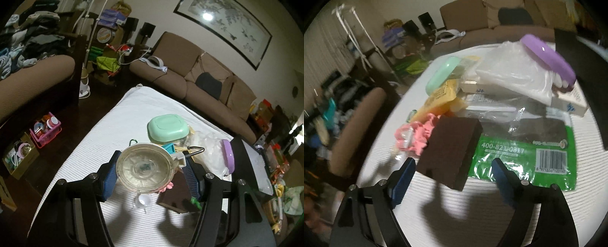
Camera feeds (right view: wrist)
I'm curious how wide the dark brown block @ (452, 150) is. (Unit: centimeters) 6.7 cm
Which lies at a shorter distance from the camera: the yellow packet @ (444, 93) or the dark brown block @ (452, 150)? The dark brown block
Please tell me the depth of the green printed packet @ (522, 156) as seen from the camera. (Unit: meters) 0.130 m
